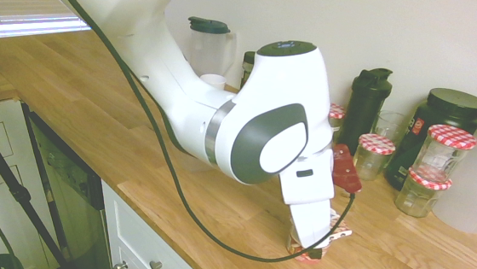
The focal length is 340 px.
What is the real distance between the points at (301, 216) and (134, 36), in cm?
28.6
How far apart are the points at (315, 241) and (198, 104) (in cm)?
23.5
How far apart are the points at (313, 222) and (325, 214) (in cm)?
1.9
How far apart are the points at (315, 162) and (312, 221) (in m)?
0.076
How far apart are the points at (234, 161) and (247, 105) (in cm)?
6.2
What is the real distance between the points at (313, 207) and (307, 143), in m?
0.089
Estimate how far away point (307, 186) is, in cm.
42.1
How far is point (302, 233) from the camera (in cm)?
44.5
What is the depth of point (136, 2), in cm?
23.8
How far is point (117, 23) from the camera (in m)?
0.253
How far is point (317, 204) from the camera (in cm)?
42.9
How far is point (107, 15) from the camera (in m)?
0.243
